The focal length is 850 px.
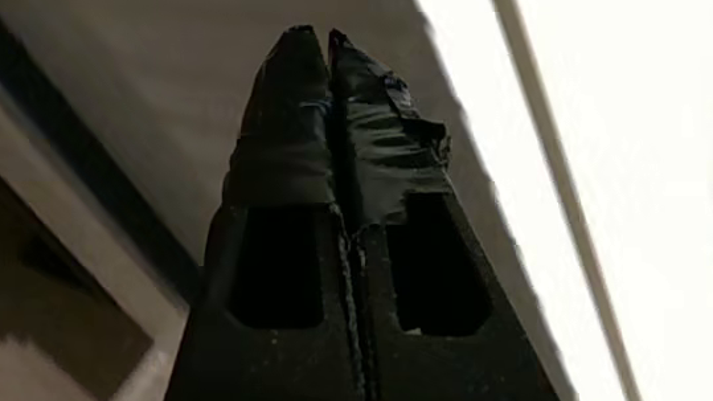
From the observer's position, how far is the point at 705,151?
288 millimetres

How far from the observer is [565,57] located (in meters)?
0.190

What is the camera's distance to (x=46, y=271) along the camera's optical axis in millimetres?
585

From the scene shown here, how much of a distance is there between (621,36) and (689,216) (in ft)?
0.308

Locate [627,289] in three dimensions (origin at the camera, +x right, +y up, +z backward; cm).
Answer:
(7.3, -2.4, -25.0)

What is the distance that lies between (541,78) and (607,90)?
0.037 meters

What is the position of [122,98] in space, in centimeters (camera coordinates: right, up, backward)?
(-7.0, 3.0, -24.6)

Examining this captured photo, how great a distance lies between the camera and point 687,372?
1.028ft

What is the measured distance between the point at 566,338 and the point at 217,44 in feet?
0.380

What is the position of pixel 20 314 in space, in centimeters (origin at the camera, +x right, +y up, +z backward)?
(-23.6, -8.0, -58.3)

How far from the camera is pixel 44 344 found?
60.5 centimetres

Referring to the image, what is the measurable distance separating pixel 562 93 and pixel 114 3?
10.9 cm

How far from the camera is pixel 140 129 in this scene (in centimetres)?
25.4

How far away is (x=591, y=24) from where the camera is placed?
7.81 inches

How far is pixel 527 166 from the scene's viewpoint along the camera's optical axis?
194mm

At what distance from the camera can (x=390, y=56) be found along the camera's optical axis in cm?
16.5
